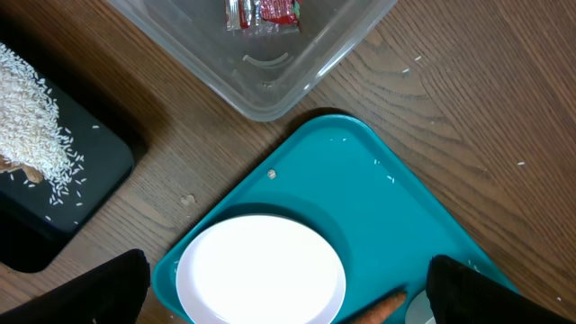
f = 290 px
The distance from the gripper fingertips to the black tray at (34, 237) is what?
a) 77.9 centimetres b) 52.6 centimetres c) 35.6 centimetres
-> c) 35.6 centimetres
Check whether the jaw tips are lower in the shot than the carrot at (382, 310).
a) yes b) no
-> b) no
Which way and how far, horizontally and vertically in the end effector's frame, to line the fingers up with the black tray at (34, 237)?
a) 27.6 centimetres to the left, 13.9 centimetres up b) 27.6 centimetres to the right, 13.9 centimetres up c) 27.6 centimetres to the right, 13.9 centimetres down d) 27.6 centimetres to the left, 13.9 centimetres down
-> d) 27.6 centimetres to the left, 13.9 centimetres down
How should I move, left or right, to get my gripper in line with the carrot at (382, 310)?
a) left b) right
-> b) right
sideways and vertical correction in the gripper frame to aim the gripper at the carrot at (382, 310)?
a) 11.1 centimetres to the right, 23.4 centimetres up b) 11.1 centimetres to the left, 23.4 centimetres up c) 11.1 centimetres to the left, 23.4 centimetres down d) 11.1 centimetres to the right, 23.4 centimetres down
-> d) 11.1 centimetres to the right, 23.4 centimetres down
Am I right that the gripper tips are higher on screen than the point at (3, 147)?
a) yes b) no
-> b) no
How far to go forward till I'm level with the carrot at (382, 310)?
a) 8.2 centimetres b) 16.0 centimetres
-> b) 16.0 centimetres
